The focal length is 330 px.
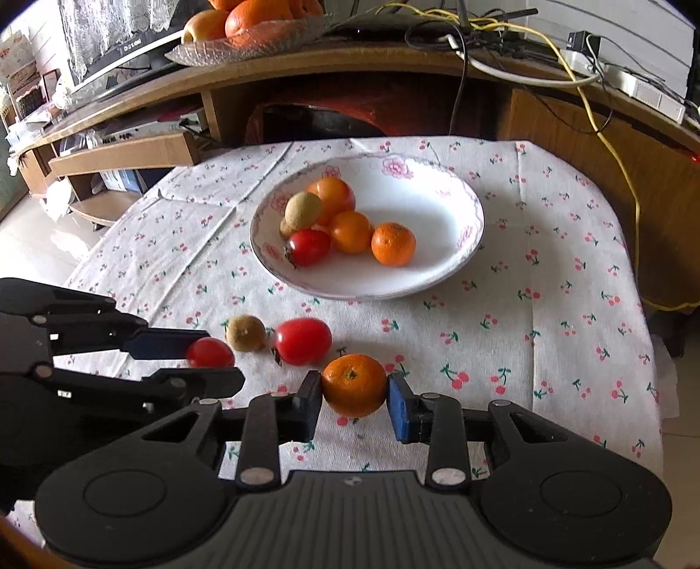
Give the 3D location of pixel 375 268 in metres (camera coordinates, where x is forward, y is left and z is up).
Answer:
(0.242, -0.017, 0.027)

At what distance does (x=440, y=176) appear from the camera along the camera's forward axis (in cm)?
27.3

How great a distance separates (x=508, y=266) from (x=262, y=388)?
0.664 feet

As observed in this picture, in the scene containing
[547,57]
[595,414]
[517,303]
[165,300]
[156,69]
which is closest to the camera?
[595,414]

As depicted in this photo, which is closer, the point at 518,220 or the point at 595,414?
the point at 595,414

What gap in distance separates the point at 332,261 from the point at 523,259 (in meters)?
0.156

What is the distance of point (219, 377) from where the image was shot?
0.155 meters

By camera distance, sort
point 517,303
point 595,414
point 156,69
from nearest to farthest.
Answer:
1. point 595,414
2. point 517,303
3. point 156,69

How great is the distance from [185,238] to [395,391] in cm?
28.1

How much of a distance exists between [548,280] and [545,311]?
3.2 centimetres

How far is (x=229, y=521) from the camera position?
4.3cm

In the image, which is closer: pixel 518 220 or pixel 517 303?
pixel 517 303

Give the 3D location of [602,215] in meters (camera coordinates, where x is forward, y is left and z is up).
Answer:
(0.257, -0.260, 0.092)

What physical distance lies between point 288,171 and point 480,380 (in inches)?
12.24

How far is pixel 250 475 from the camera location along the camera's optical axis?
57mm

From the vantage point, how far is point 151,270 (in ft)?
0.914

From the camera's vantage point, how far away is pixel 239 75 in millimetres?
314

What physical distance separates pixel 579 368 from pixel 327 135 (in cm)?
45.9

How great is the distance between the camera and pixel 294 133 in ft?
1.491

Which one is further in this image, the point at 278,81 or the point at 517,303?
the point at 278,81

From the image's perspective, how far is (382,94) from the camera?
390 millimetres

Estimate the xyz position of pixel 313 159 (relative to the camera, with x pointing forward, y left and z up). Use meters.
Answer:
(0.373, 0.049, 0.178)

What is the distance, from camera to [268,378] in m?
0.202
